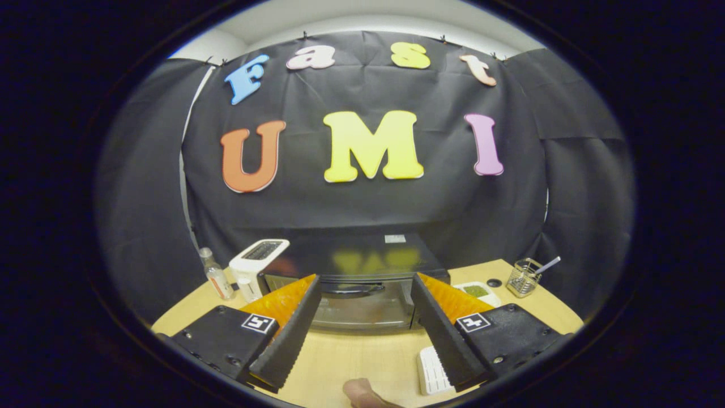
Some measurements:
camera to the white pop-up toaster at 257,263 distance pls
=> The white pop-up toaster at 257,263 sits about 357 mm away.
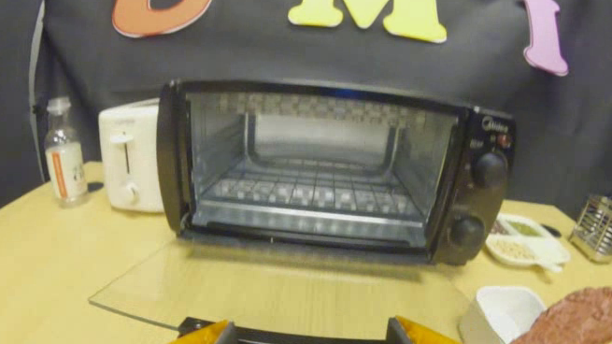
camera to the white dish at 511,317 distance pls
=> The white dish at 511,317 sits about 189 mm away.
